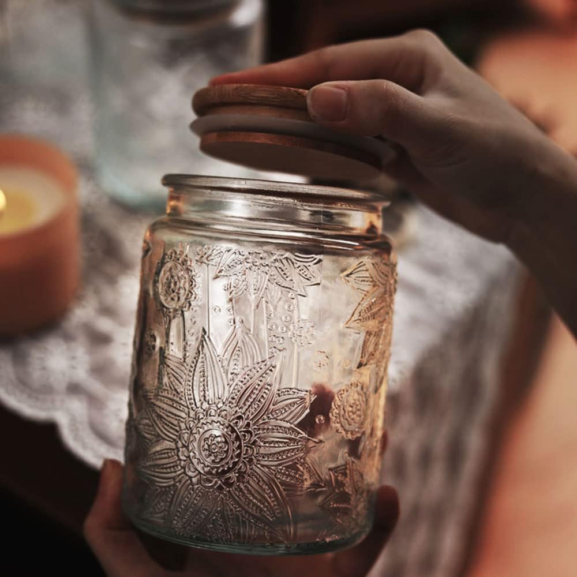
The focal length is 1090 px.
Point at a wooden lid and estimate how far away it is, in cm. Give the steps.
Location: (280, 134)
Opposite edges: (193, 107), (382, 165)
Size in pixels = √((382 − 193)² + (165 − 107)²) = 198 px
Real size ≈ 8.3 cm
Depth = focal length × real size ÷ size in pixels = 1090 × 8.3 ÷ 198 = 45.7 cm
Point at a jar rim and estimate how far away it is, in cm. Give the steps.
Location: (274, 187)
Opposite edges: (163, 179), (390, 203)
Size in pixels = √((390 − 163)² + (203 − 179)²) = 228 px
Real size ≈ 9.2 cm
Depth = focal length × real size ÷ size in pixels = 1090 × 9.2 ÷ 228 = 44.0 cm
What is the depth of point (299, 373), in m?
0.44
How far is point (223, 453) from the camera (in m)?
0.44
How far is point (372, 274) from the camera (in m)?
0.46
